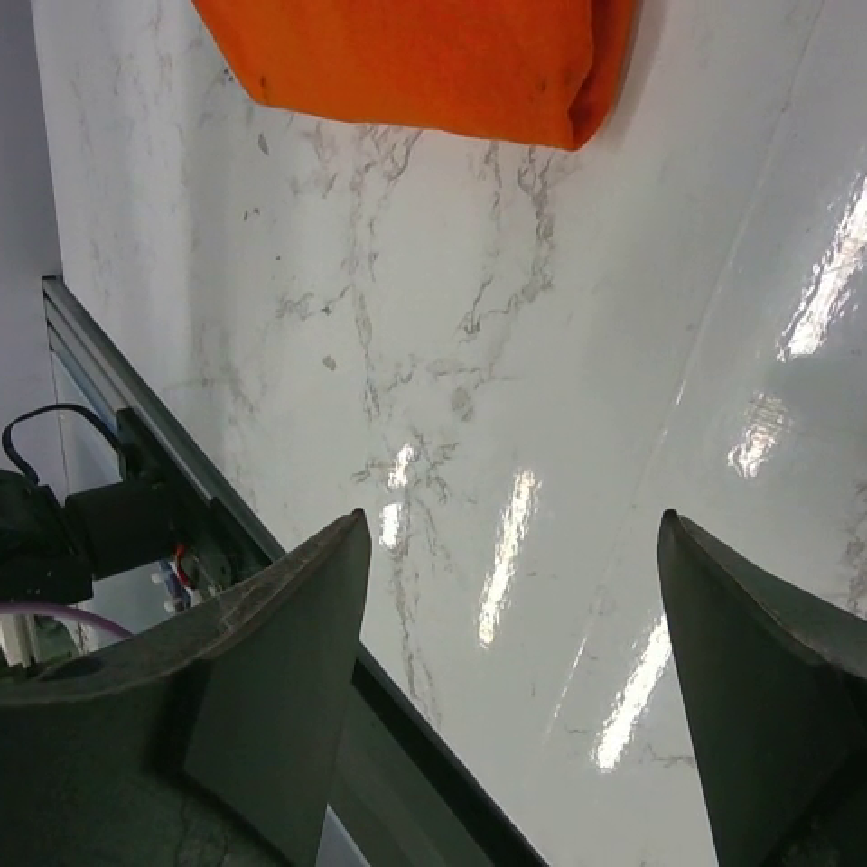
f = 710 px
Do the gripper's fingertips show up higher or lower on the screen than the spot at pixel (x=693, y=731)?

higher

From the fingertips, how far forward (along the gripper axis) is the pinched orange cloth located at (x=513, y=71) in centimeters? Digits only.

10.5

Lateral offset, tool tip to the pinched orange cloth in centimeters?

right by 0.1

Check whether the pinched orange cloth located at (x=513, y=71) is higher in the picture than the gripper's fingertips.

yes

